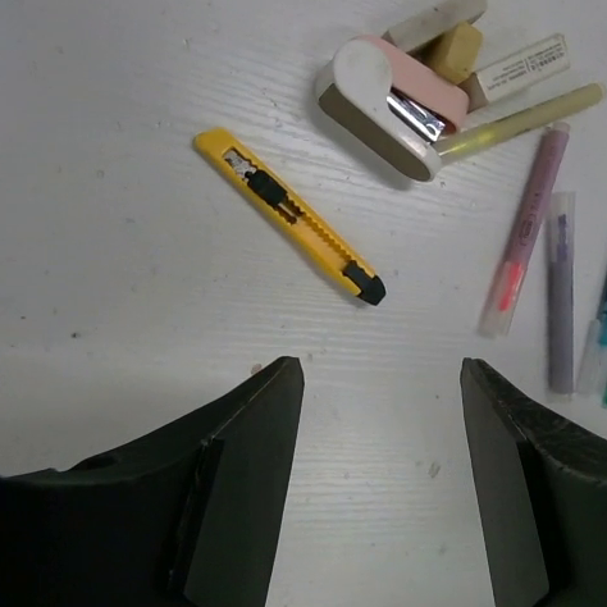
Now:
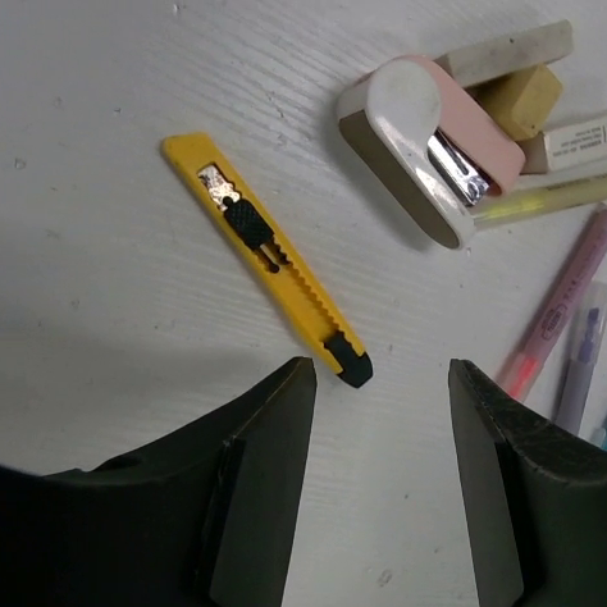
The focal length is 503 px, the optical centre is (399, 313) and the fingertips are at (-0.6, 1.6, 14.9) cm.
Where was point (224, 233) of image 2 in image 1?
[250, 199]
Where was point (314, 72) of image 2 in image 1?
[292, 67]
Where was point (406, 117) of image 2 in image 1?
[366, 83]
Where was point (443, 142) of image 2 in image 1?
[400, 97]
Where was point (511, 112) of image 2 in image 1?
[446, 61]
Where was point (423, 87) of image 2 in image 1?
[374, 57]
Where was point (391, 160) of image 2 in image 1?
[363, 119]
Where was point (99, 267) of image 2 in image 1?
[165, 240]
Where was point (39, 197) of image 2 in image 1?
[116, 196]
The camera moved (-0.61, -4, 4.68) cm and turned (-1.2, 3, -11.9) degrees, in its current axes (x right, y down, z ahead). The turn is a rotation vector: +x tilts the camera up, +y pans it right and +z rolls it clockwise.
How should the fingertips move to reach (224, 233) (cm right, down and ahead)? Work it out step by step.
In image 1: (250, 199)
Lens distortion: small
Corrected for the turn = (250, 199) rotated by (1.2, -3, 11.9) degrees = (249, 154)
Shift in y = 154 - 233 = -79 px
Pixels from centre = 154 - 313 = -159 px
Depth = (focal length * move down - pixels from centre * move ahead) / shift = (503 * (-4) - (-159) * 4.68) / (-79) = (-2012 - (-744.12)) / (-79) = -1267.88 / (-79) = 16.0 cm
Right of the camera = (x - centre x) * depth / focal length = (224 - 399) * 16.0 / 503 = -5.6 cm
Down from the camera = (y - centre y) * depth / focal length = (233 - 313) * 16.0 / 503 = -2.5 cm
From the fingertips = (right, down, depth) - fingertips = (-5.6, -2.5, 16.0) - (-0.6, 1.6, 14.9) = (-5.0, -4.1, 1.1) cm
If I closed now, would that point be between the fingertips? no
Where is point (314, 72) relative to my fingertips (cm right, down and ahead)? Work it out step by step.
In image 1: (292, 67)
Lens distortion: small
Corrected for the turn = (292, 67) rotated by (1.2, -3, 11.9) degrees = (319, 31)
Shift in y = 31 - 72 = -41 px
Pixels from centre = 31 - 313 = -282 px
Depth = (focal length * move down - pixels from centre * move ahead) / shift = (503 * (-4) - (-282) * 4.68) / (-41) = (-2012 - (-1319.76)) / (-41) = -692.24 / (-41) = 16.9 cm
Right of the camera = (x - centre x) * depth / focal length = (314 - 399) * 16.9 / 503 = -2.9 cm
Down from the camera = (y - centre y) * depth / focal length = (72 - 313) * 16.9 / 503 = -8.1 cm
From the fingertips = (right, down, depth) - fingertips = (-2.9, -8.1, 16.9) - (-0.6, 1.6, 14.9) = (-2.3, -9.7, 2.0) cm
If I closed now, would that point be between the fingertips? no
